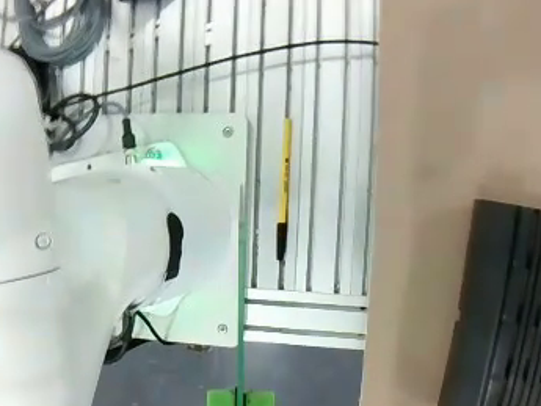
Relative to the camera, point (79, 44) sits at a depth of 61.0 cm.
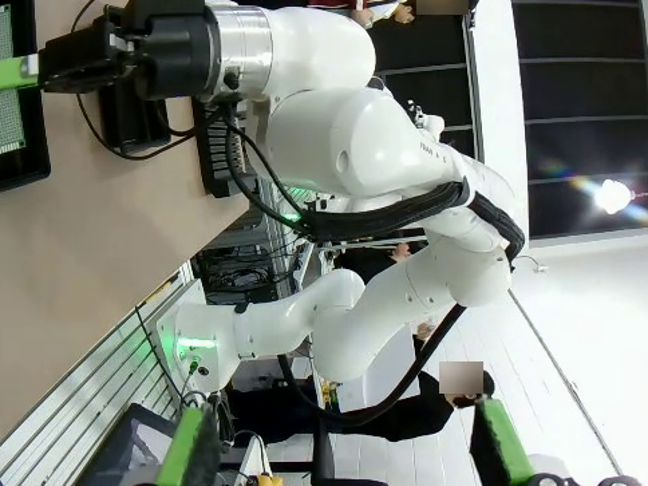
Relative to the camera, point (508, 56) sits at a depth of 454.9 cm.
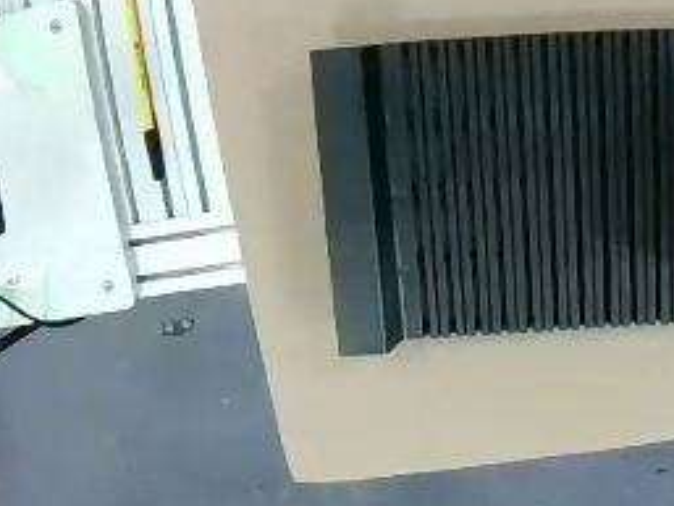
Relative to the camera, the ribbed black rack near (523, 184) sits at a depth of 53.9 cm.
